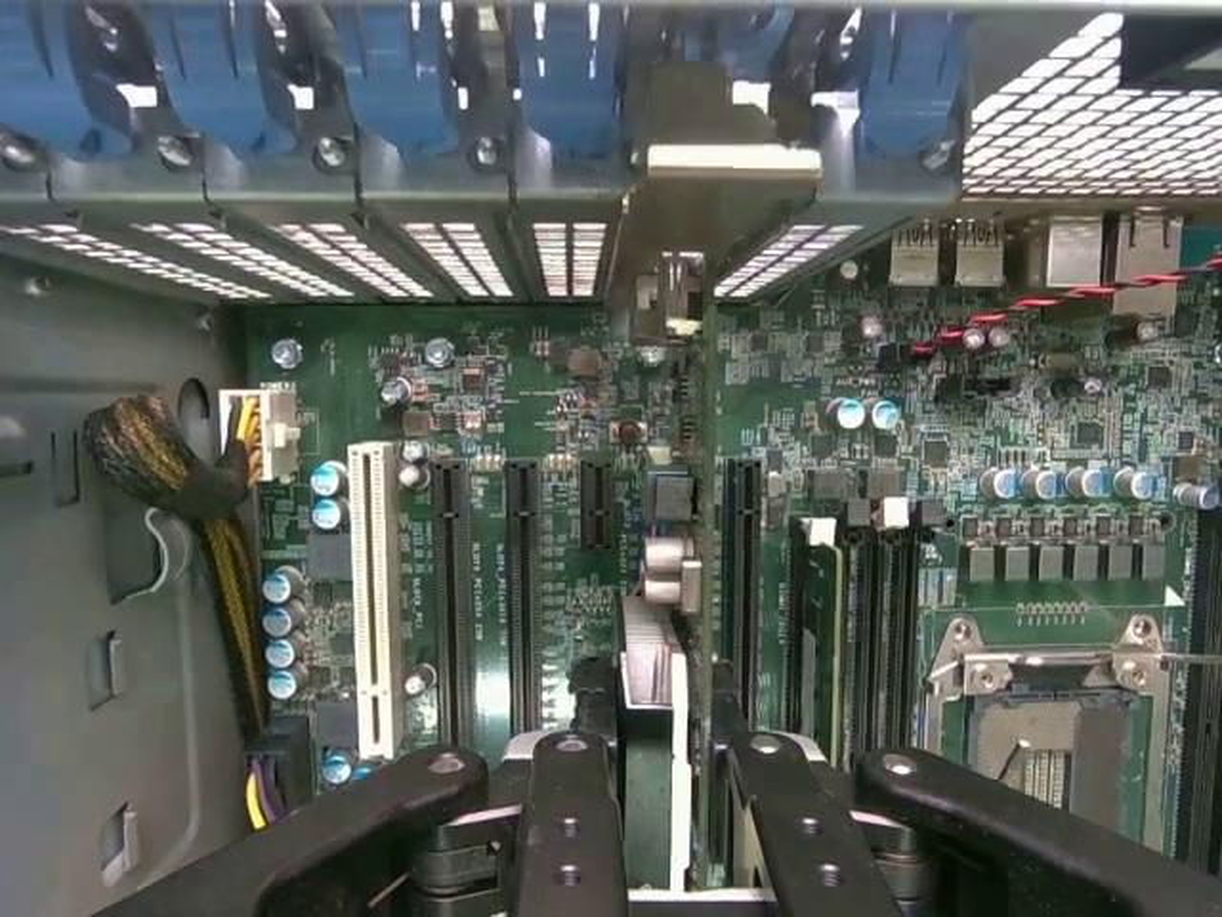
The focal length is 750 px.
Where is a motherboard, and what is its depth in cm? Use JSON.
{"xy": [957, 562], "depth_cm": 22.1}
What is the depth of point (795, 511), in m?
0.22
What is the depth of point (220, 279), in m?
0.16
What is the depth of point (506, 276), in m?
0.17
